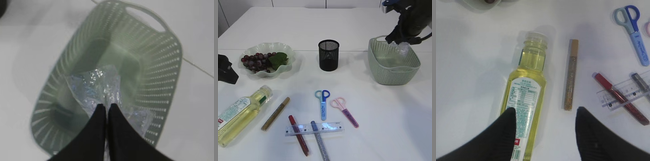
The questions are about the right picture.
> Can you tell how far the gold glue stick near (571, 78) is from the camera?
297 millimeters
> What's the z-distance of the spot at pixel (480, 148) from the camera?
70 millimeters
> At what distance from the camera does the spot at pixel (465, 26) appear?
300 millimeters
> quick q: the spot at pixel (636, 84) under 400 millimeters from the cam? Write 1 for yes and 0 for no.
1
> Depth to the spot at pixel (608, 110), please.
308 millimeters
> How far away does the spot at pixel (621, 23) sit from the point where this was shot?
320 millimeters
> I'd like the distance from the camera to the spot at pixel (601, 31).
320 millimeters
